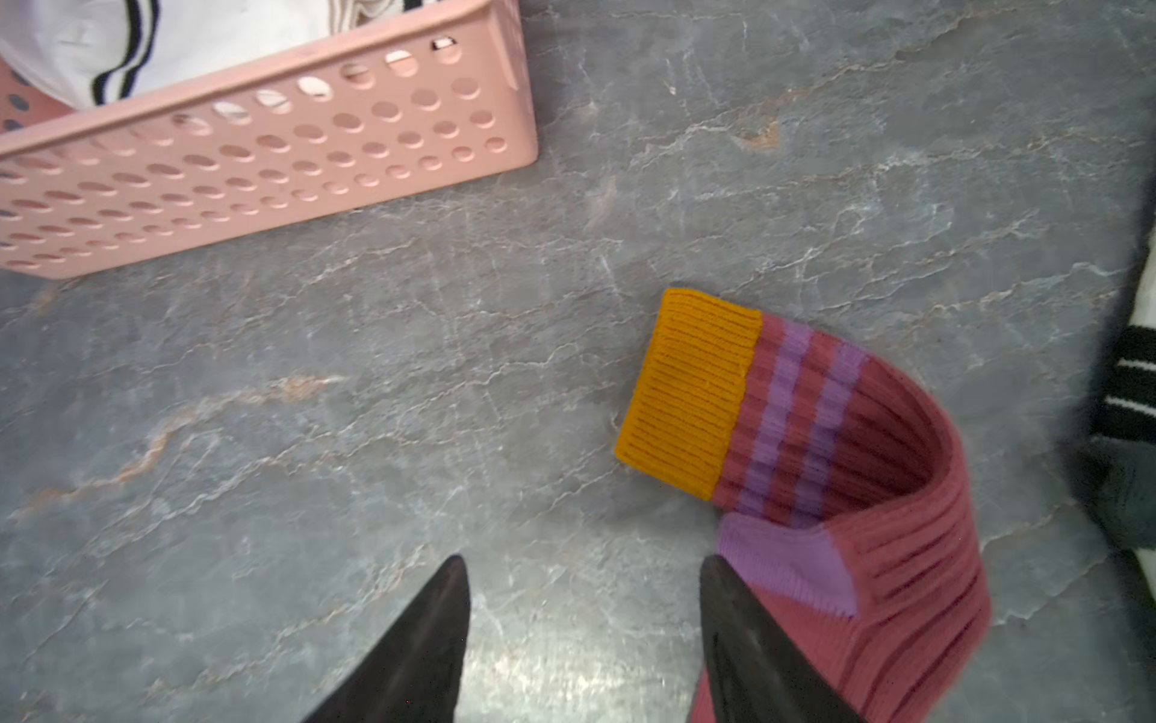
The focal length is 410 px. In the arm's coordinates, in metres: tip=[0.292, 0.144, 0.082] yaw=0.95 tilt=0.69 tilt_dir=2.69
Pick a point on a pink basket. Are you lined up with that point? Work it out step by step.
Pink basket: pixel (323, 129)
Going straight down, the gripper lands at: (606, 525)
Error right in the picture: about -0.097 m
Error up in the picture: about 0.132 m
Picture right, in the arm's axes = (cos(yaw), sin(yaw)) = (cos(0.95), sin(0.95)) = (0.582, 0.813)
Picture up, in the arm's axes = (-sin(yaw), cos(yaw)) = (-0.813, 0.582)
Move = error right * picture right + error up * picture up = -0.097 * (0.582, 0.813) + 0.132 * (-0.813, 0.582) = (-0.164, -0.002) m
Target = tip + move = (0.292, 0.144) + (-0.164, -0.002) = (0.128, 0.142) m
Distance to move = sqrt((-0.164)^2 + (-0.002)^2) = 0.164 m
Lined up (within 0.02 m)? 0.164 >= 0.02, so no
